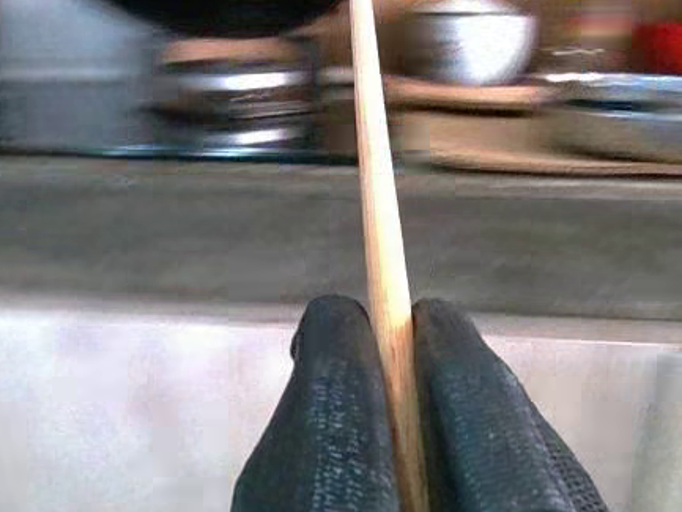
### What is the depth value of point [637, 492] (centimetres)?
Approx. 41.6 centimetres

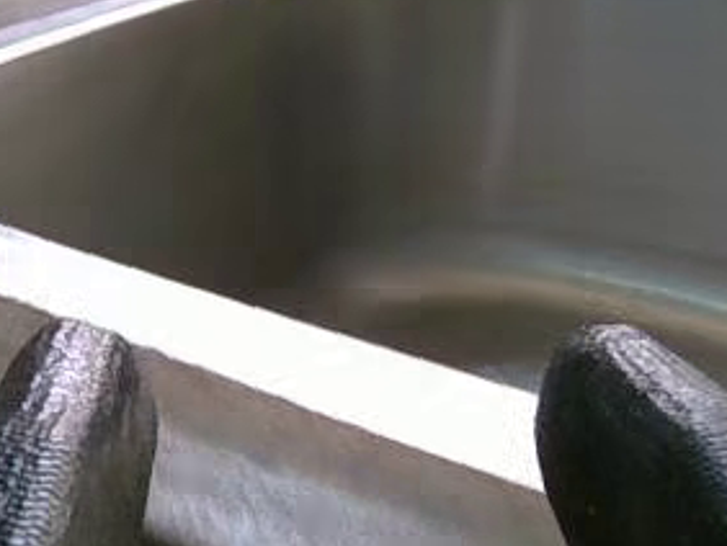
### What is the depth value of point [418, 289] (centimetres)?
Approx. 60.3 centimetres

